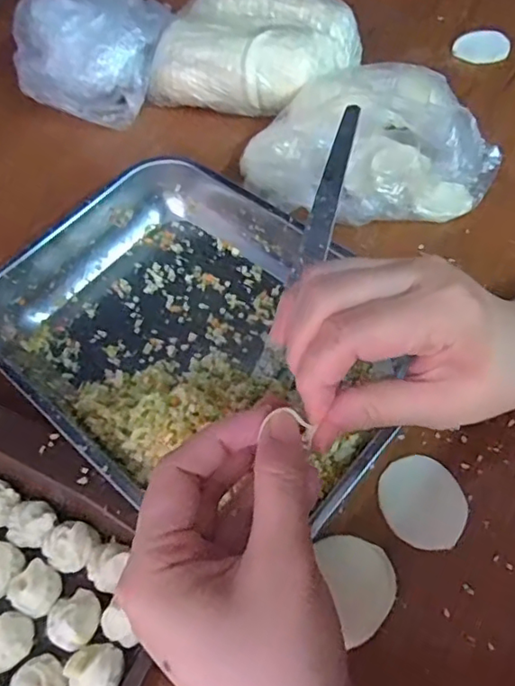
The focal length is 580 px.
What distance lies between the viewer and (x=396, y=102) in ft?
1.25

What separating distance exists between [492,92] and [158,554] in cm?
44.7

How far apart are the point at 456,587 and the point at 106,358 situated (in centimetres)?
24.0

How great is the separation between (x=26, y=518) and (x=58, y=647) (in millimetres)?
66

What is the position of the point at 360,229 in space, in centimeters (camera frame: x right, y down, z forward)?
(7.2, -7.9, 40.5)

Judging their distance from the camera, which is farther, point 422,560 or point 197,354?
point 197,354

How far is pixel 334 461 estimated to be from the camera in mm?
292

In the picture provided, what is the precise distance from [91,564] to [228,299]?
17.9cm

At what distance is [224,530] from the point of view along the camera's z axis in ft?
0.81

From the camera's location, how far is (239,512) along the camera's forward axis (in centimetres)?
24.9

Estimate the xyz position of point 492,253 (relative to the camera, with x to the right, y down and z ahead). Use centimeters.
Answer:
(16.2, -6.1, 39.6)

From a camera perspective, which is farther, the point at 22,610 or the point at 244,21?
the point at 244,21

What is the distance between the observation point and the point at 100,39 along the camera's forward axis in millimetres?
453

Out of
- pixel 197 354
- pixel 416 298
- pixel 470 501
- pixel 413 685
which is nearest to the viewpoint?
pixel 416 298

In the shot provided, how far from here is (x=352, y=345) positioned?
220mm

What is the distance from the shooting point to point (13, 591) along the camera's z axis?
292 millimetres

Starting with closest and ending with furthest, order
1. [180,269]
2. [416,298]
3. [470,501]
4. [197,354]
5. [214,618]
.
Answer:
1. [214,618]
2. [416,298]
3. [470,501]
4. [197,354]
5. [180,269]

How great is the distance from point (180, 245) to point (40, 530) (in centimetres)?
20.7

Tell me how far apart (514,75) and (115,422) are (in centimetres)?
42.3

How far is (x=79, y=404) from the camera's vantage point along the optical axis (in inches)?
13.51

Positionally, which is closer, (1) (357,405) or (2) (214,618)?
(2) (214,618)

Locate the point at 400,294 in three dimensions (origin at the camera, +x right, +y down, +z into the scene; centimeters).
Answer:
(5.5, -1.9, 22.4)

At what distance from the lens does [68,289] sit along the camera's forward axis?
0.41 m
